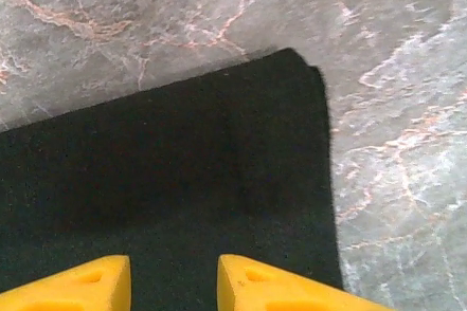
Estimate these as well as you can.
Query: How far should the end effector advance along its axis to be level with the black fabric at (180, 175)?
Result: 2.5 centimeters
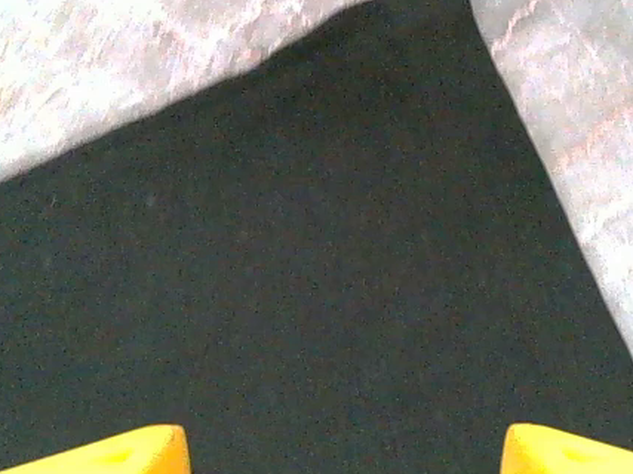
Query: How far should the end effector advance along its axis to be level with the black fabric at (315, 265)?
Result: 7.4 centimeters
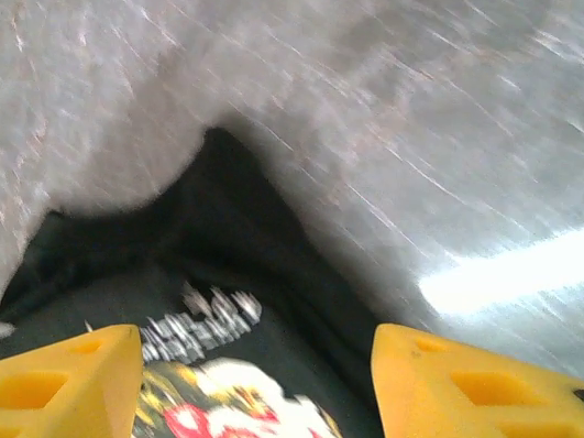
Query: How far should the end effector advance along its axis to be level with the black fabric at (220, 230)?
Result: 6.6 centimeters
